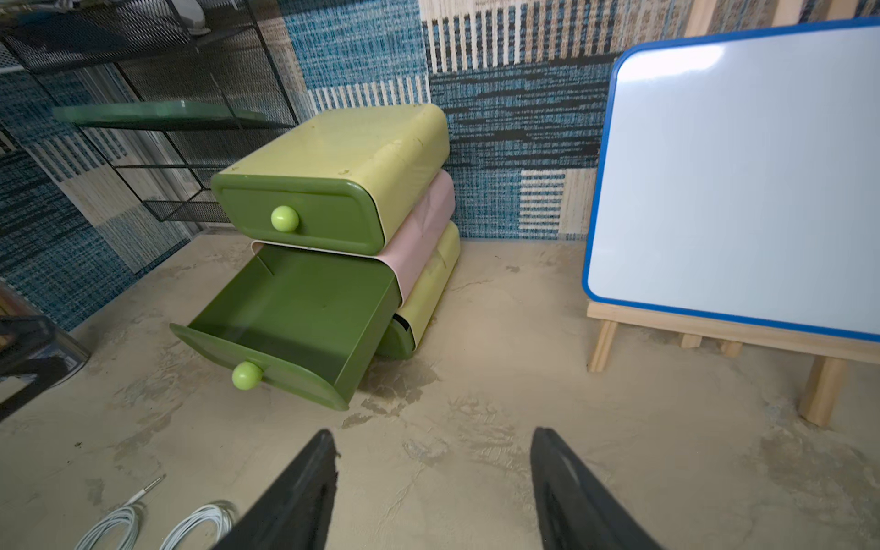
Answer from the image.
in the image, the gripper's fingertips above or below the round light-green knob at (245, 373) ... below
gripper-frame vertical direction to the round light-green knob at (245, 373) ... down
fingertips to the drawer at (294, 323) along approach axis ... 24 centimeters
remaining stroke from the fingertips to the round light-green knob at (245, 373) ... 15 centimeters
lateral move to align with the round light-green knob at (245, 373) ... left: 17 centimeters
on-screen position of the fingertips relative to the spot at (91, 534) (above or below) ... above
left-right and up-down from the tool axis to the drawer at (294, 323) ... left: 17 centimeters, down: 13 centimeters
